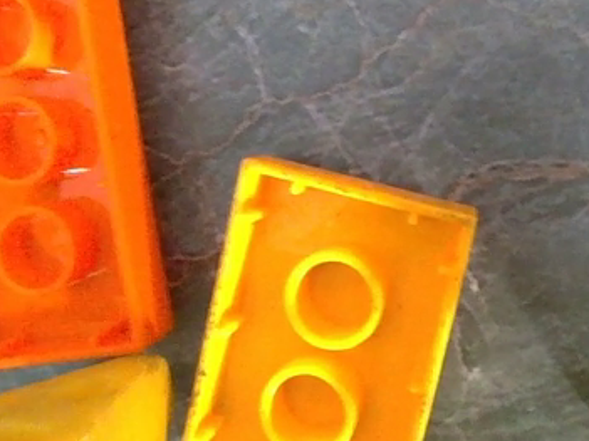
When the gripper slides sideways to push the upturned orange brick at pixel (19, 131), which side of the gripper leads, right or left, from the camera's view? Left
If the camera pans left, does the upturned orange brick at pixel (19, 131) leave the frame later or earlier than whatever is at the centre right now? Later
